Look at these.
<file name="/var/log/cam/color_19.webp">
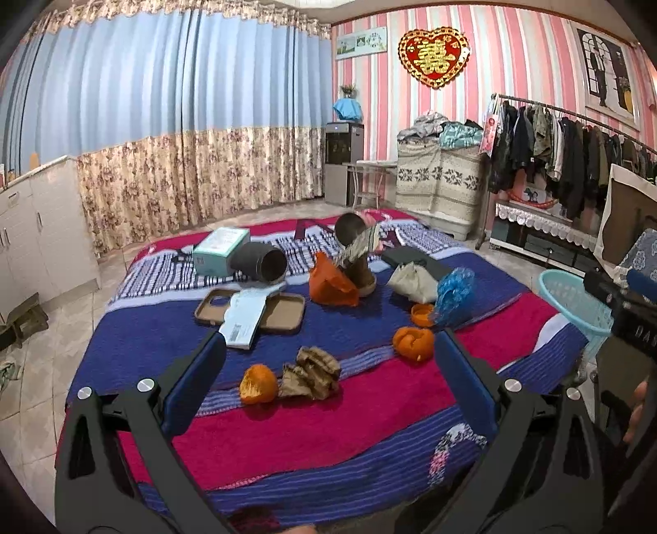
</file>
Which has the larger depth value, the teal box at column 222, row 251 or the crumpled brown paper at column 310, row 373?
teal box
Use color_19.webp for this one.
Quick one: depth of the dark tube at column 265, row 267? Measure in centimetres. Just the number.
37.8
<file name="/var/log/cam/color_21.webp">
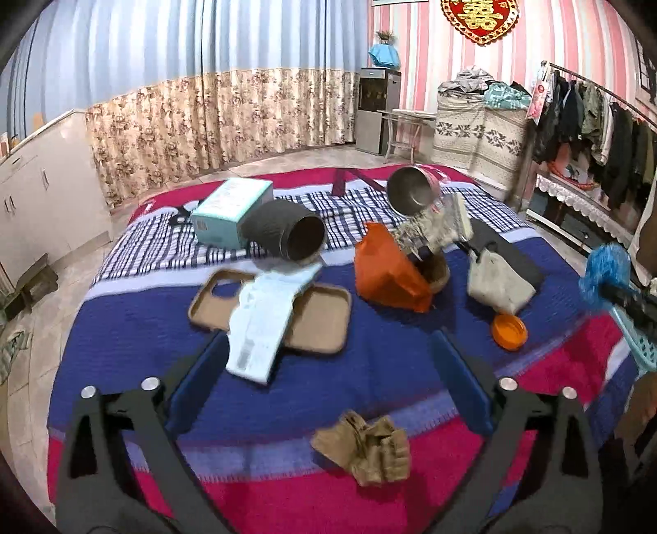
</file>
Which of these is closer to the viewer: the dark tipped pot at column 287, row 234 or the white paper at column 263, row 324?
white paper
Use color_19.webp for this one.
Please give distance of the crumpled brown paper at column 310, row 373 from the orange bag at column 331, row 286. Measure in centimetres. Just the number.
14.0
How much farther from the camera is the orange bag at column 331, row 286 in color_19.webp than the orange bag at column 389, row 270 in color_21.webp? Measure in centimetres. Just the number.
12.3
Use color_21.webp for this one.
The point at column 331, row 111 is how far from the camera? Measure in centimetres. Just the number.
252.5
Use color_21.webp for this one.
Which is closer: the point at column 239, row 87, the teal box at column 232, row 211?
teal box at column 232, row 211
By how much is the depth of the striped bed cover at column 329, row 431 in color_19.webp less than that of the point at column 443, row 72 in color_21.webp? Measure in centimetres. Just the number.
167.7
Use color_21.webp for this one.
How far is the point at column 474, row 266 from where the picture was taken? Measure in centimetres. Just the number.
24.2
